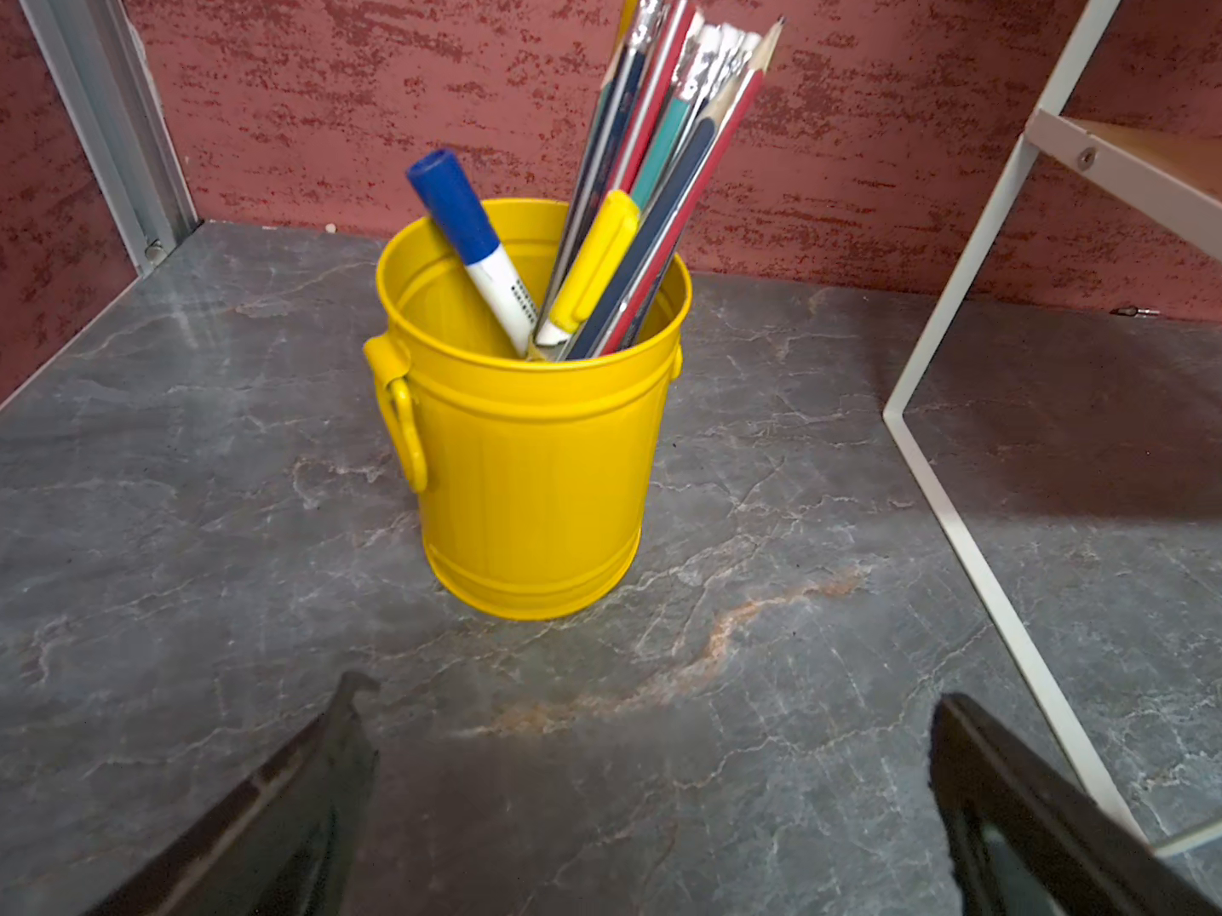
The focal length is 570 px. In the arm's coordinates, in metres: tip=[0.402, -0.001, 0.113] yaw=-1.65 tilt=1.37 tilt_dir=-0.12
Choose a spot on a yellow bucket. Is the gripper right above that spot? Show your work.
Yellow bucket: at (520, 442)
Spot straight below the gripper: (591, 903)
Gap right in the image ~ -0.033 m
Gap up in the image ~ 0.075 m
Image right, in the arm's axes = (cos(yaw), sin(yaw)) = (cos(-1.65), sin(-1.65)) = (-0.079, -0.997)
Image up, in the arm's axes = (-sin(yaw), cos(yaw)) = (0.997, -0.079)
Move = gap right * image right + gap up * image up = -0.033 * (-0.079, -0.997) + 0.075 * (0.997, -0.079) = (0.077, 0.027) m
Target = tip + move = (0.402, -0.001) + (0.077, 0.027) = (0.479, 0.026) m
Length of the move = sqrt(0.077**2 + 0.027**2) = 0.082 m
Lined up (within 0.02 m)? 0.082 >= 0.02, so no
